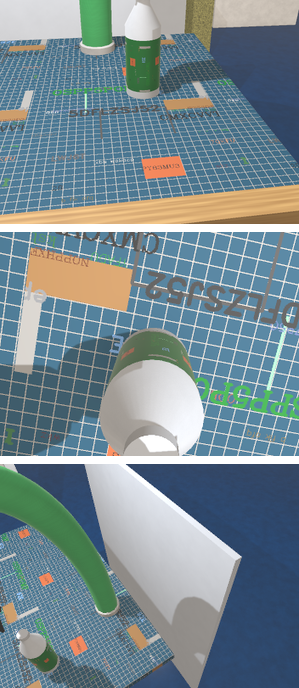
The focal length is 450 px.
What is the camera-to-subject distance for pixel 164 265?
1.344 feet

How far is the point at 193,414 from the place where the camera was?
277 millimetres

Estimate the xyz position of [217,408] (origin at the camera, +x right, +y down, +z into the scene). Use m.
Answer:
(0.067, 0.064, 0.439)

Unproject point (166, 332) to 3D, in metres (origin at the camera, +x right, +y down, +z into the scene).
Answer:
(0.015, -0.011, 0.410)

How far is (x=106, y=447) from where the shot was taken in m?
0.449

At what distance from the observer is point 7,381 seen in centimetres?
43.6

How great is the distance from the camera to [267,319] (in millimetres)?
419

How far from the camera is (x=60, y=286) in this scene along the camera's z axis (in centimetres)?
41.5

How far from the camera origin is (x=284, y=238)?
0.402 meters

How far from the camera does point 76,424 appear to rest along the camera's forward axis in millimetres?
444

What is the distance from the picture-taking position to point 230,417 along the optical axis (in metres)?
0.441

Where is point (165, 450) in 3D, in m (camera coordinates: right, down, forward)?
(0.008, 0.056, 0.231)
